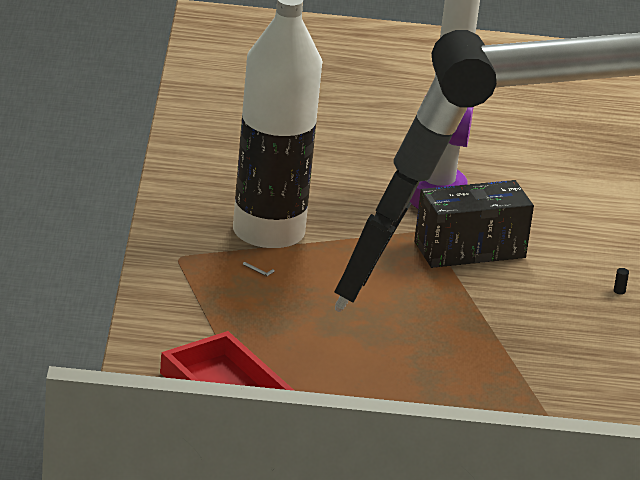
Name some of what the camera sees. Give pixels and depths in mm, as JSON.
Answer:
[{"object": "cap", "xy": [621, 281], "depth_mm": 3260}, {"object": "box", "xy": [473, 223], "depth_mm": 3264}]

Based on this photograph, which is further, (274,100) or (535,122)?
(535,122)

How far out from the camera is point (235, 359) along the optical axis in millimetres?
3066

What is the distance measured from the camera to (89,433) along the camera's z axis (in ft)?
8.28

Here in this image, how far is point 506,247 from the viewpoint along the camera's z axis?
329.9 cm

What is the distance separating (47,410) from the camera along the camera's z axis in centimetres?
251.3

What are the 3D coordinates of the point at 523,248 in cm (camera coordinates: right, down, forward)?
(24.5, 1.0, 330.8)

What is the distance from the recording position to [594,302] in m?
3.25

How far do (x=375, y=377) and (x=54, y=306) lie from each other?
1456 mm

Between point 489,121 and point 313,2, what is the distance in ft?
6.16

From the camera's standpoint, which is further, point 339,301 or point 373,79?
point 373,79

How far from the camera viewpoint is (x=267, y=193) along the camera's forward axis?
3246 millimetres

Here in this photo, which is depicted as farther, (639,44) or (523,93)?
(523,93)

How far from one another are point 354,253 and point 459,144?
444mm

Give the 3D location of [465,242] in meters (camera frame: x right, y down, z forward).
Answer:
(0.173, 0.003, 3.275)

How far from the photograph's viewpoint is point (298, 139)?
126.54 inches

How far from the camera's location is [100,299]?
447.5 centimetres

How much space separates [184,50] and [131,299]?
614mm
